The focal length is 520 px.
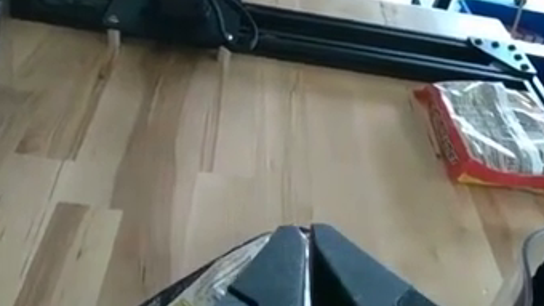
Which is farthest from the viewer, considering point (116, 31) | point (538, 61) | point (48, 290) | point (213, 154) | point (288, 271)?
point (538, 61)

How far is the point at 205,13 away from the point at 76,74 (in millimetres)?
138

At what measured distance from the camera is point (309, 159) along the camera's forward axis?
1.384ft

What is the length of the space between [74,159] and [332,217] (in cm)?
19.2

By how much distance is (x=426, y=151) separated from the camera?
0.46 metres

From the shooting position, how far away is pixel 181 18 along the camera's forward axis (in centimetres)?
50.1

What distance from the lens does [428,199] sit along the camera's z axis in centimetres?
41.3

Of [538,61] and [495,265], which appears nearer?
[495,265]

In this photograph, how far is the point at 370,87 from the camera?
0.52 m

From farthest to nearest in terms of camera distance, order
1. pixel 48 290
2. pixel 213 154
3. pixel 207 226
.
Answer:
1. pixel 213 154
2. pixel 207 226
3. pixel 48 290

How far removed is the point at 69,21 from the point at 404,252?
0.38m

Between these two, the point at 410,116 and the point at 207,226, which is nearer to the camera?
the point at 207,226

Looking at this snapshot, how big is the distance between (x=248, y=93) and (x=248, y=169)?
9.9cm

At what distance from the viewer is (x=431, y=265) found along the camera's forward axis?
0.36 meters

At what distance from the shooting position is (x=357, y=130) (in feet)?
1.52

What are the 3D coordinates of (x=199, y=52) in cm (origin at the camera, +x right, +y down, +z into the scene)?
(-7.2, -9.9, 51.1)

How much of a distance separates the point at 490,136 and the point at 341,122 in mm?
126

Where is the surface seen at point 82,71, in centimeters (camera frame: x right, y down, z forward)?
(-16.8, -7.2, 45.5)

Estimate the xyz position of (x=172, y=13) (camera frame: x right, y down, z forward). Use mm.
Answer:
(-97, -134, 499)

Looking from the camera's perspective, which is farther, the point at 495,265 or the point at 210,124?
the point at 210,124

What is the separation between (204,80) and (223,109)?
44 millimetres

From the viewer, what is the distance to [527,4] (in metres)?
2.71

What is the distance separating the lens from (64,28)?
0.50 metres
